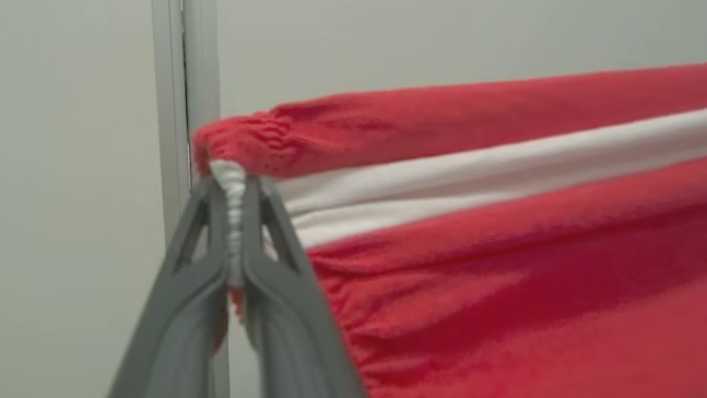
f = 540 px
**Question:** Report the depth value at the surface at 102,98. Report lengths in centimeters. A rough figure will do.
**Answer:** 51 cm

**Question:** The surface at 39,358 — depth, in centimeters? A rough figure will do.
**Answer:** 53 cm

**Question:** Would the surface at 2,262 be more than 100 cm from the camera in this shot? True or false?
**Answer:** false

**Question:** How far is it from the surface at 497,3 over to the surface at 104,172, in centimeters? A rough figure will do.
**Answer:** 49 cm

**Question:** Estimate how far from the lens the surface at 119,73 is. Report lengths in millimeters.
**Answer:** 517 mm

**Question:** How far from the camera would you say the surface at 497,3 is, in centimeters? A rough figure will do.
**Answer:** 66 cm

